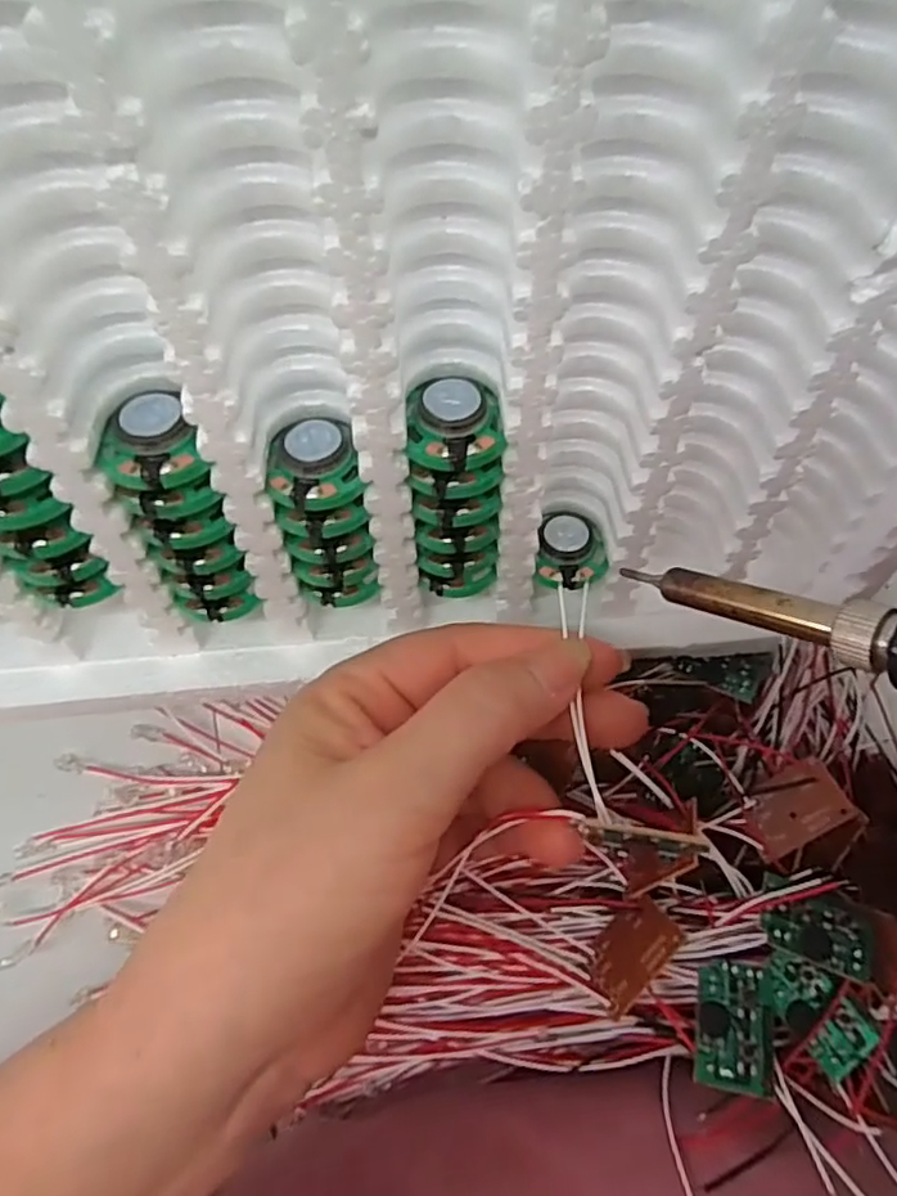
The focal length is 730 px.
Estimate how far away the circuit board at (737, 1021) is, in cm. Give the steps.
Opposite edges: (738, 962), (734, 1094)
Real size ≈ 3.4 cm
Size in pixels = sqrt((738 - 734)^2 + (1094 - 962)^2) = 132 px
Distance = focal length * real size / size in pixels = 730 * 3.4 / 132 = 18.8 cm
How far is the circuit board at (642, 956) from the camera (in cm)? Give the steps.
Opposite edges: (665, 911), (599, 992)
Real size ≈ 2.8 cm
Size in pixels = sqrt((665 - 599)^2 + (992 - 911)^2) = 104 px
Distance = focal length * real size / size in pixels = 730 * 2.8 / 104 = 19.7 cm
